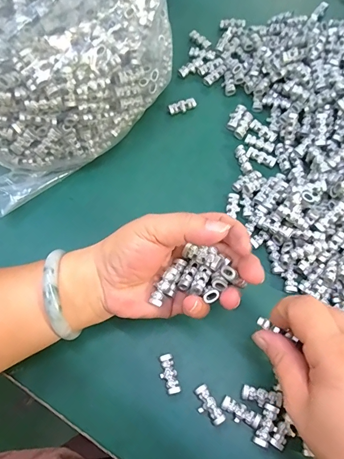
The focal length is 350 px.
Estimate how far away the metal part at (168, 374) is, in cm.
28.2
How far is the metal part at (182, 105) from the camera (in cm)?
38.5
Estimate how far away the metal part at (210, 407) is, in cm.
27.3
